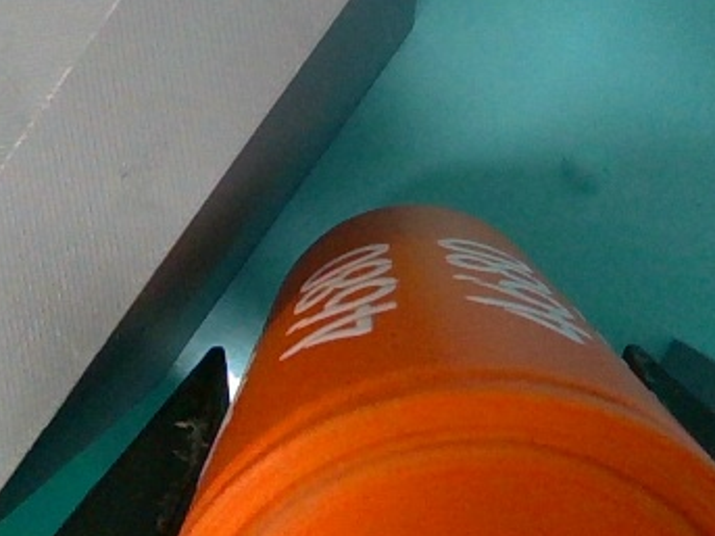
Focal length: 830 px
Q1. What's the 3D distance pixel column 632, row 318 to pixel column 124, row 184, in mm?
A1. about 110 mm

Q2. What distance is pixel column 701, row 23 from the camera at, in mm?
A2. about 155 mm

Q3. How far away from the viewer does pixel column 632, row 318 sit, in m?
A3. about 0.16 m

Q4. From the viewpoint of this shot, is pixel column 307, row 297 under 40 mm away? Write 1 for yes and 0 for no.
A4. 0

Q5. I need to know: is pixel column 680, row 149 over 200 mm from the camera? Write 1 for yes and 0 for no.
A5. 0

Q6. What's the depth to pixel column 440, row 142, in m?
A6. about 0.16 m

